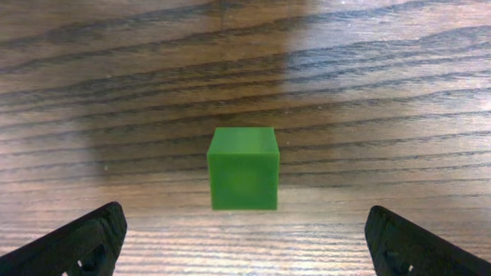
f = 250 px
| jaw tip to the green cube distance (inches) | 0.7 |
